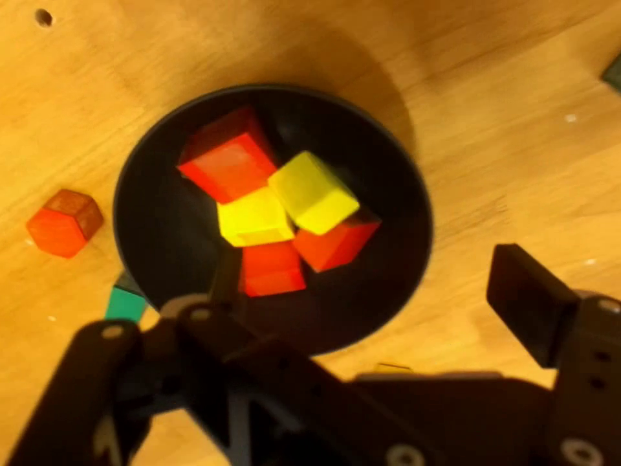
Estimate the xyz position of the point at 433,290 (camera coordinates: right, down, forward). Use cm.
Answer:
(8.7, 4.1, 34.3)

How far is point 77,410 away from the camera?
80 mm

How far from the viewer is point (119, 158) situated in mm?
301

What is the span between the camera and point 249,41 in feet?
0.86

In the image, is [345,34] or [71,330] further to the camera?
[71,330]

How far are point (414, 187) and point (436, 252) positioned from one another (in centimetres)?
10.5

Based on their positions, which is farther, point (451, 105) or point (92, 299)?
point (92, 299)

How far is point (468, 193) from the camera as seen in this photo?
0.30 meters

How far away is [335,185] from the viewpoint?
10.10 inches

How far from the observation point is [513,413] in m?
0.09

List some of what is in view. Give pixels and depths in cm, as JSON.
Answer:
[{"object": "paler yellow block", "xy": [313, 193], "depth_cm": 25.5}]

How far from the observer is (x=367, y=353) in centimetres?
37.6

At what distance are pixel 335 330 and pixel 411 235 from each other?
0.262ft

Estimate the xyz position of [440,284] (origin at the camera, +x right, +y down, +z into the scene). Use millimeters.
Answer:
(92, 36, 340)

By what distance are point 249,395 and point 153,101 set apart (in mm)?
237

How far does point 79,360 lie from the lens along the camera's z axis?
9.3 centimetres

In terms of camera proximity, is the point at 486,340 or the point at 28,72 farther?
the point at 486,340

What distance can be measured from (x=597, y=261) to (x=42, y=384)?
1.492 feet
